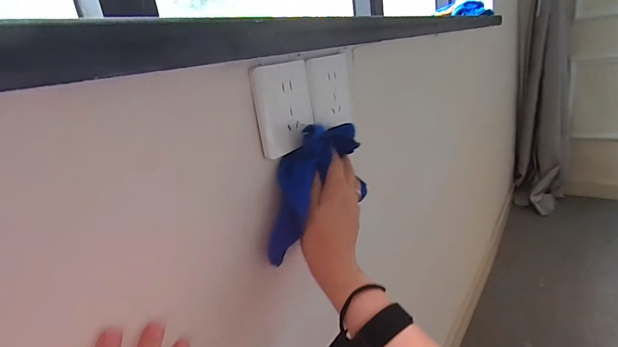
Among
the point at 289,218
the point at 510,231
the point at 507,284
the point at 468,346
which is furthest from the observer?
the point at 510,231

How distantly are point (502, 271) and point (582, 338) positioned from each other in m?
0.31

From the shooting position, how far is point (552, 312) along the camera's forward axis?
1077mm

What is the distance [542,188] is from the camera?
67.32 inches

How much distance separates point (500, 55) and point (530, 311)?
1.17 meters

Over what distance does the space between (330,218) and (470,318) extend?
100.0 centimetres

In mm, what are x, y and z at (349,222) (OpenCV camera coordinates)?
(39, 48, 357)

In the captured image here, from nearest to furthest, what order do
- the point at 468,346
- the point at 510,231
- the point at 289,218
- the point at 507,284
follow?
the point at 289,218 < the point at 468,346 < the point at 507,284 < the point at 510,231

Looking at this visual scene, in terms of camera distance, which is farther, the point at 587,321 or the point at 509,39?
the point at 509,39

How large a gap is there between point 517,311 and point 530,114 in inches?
39.02

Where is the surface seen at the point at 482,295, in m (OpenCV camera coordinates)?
(0.581, 0.409, 1.229)

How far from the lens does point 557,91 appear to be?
161.8cm

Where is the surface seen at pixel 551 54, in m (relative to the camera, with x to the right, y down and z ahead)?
(1.060, -0.518, 1.600)

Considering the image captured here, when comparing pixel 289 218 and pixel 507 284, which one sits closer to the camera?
pixel 289 218

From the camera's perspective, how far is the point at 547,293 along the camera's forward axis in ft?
3.79

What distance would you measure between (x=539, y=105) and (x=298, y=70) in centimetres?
167.3

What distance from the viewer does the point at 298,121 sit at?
37.8cm

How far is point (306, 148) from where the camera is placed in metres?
0.37

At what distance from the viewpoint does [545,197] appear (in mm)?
1666

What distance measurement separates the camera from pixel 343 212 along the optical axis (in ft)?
1.14

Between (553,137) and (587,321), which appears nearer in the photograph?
(587,321)

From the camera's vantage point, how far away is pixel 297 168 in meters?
0.36

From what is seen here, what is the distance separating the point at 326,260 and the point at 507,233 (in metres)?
1.46
